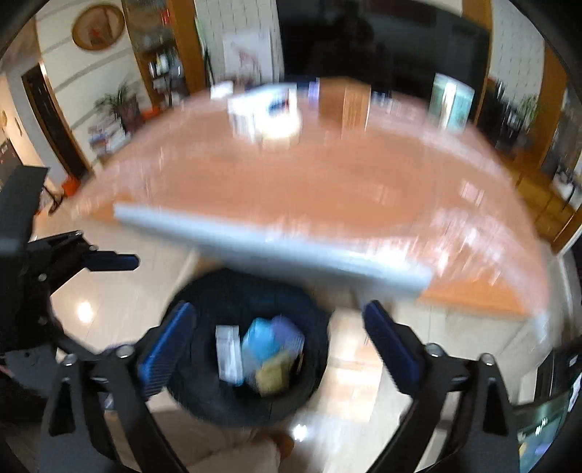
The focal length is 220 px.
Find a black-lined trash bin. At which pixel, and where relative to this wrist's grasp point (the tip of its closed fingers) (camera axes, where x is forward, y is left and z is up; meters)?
[196, 397], offset (0.110, 0.115, -0.170)

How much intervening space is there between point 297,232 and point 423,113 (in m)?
0.40

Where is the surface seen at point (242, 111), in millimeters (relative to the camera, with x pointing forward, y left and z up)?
(238, 46, 165)

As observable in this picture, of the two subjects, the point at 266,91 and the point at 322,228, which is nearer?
the point at 322,228

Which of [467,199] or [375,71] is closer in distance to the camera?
[467,199]

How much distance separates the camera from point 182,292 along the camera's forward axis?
12.42 inches

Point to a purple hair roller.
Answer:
[287, 331]

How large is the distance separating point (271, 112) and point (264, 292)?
28.5cm

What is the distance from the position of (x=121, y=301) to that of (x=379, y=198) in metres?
1.17

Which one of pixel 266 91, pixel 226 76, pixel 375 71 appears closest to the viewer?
pixel 266 91

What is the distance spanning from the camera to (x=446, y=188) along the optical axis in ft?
0.63

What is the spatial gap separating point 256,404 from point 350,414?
22.5cm

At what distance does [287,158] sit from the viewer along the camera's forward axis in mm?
240

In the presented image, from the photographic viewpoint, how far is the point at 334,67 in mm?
954

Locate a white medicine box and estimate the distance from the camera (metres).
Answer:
(227, 353), 0.387 metres

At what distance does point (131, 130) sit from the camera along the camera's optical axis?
1276 mm

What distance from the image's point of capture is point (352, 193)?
198mm

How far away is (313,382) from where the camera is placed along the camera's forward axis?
0.23 m

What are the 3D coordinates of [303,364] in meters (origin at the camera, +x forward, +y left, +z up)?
(0.349, -0.041, -0.207)

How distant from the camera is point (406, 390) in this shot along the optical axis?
0.06 metres
